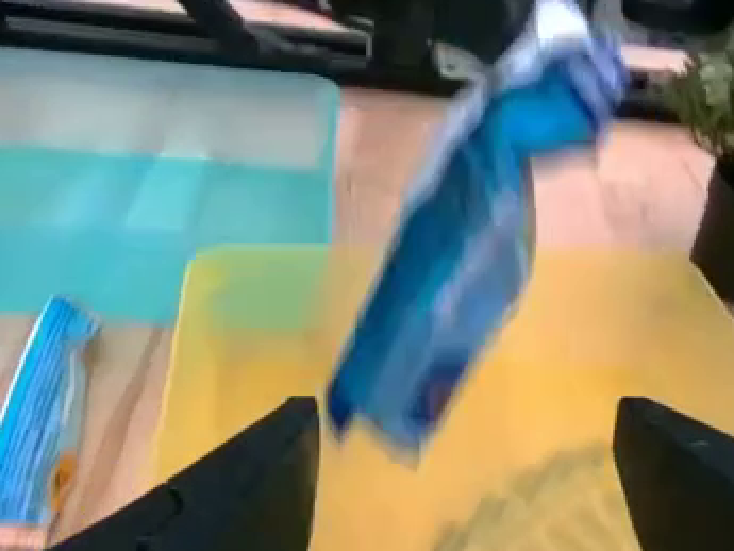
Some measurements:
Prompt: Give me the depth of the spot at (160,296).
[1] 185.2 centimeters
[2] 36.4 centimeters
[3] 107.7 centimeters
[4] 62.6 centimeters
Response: [2] 36.4 centimeters

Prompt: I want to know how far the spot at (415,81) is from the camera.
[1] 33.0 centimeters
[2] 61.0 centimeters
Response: [2] 61.0 centimeters

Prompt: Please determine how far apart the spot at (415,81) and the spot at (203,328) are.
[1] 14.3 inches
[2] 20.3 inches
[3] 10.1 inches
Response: [1] 14.3 inches

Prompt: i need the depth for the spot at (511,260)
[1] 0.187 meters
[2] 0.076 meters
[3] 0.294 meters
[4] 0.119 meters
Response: [4] 0.119 meters

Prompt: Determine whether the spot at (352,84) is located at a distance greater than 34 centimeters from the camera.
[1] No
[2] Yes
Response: [2] Yes

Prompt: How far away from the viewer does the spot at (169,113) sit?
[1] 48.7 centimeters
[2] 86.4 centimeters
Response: [1] 48.7 centimeters

